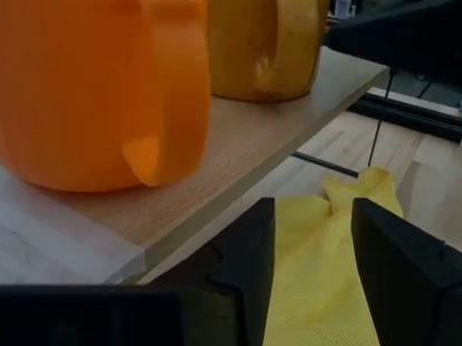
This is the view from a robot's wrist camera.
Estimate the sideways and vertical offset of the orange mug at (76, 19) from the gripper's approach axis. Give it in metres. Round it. left by 0.07 and up by 0.06
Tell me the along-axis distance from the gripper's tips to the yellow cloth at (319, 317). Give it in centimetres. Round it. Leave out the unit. 10
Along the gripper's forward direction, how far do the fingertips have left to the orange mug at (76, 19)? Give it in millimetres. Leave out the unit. 14
